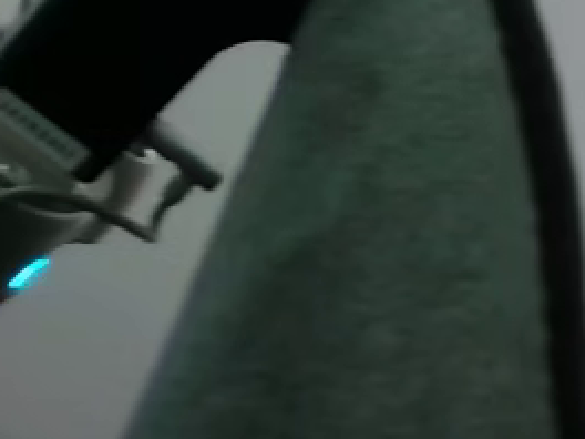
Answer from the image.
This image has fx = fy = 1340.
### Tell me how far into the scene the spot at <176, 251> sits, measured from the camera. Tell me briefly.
Around 71.3 centimetres.

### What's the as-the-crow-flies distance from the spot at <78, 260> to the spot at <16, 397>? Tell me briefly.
~7.7 centimetres

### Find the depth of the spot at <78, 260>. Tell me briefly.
Around 69.7 centimetres.

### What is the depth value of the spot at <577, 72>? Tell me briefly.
Depth: 79.1 centimetres.

